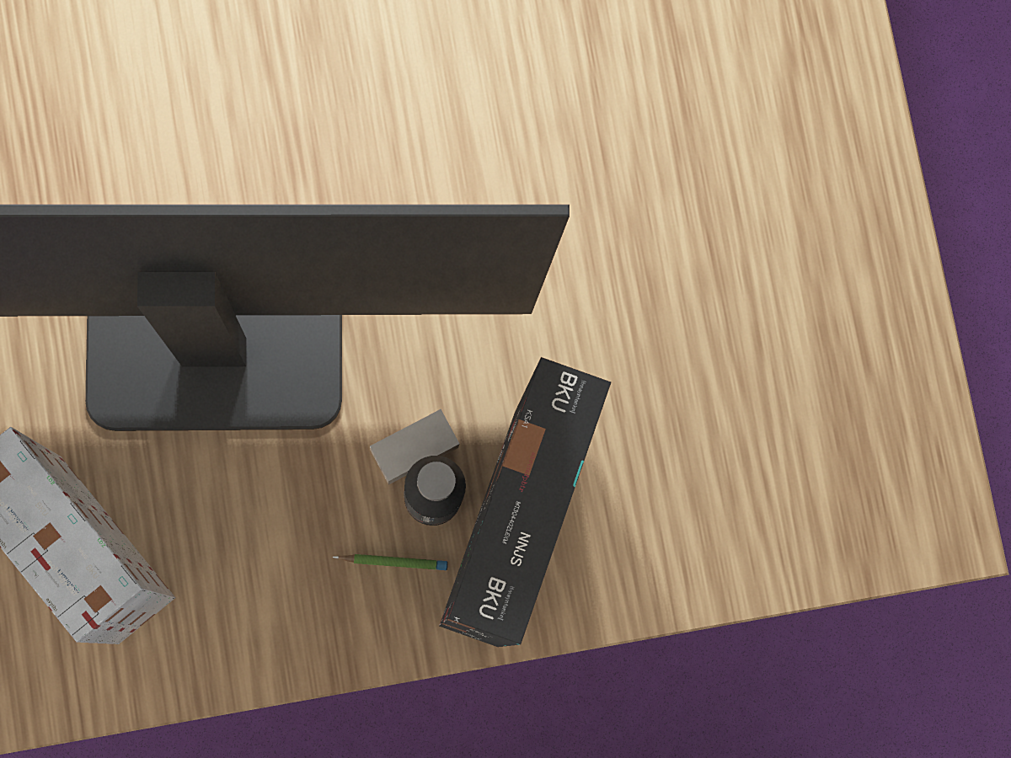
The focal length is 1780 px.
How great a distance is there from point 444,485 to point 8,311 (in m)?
0.375

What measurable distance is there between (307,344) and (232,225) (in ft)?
1.330

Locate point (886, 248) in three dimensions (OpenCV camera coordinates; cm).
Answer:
(34.3, -11.8, 160.8)

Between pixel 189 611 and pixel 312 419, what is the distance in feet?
0.635

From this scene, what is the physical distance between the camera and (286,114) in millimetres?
1594

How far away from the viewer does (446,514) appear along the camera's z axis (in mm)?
1446

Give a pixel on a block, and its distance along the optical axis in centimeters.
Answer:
(414,445), 152.3 centimeters

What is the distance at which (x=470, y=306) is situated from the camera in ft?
4.710

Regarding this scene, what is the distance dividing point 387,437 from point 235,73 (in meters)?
0.360

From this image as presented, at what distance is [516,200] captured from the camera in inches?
62.76

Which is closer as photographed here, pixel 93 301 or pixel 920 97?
pixel 93 301

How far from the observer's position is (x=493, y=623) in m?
1.243

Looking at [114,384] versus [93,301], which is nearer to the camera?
[93,301]

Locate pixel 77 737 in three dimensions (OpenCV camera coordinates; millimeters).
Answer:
(-359, 301, 1500)

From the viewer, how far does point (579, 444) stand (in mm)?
1266

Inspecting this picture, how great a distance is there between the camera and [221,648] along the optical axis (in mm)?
1518

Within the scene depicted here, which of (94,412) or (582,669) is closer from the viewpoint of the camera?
(94,412)

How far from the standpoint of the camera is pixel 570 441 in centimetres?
126.6
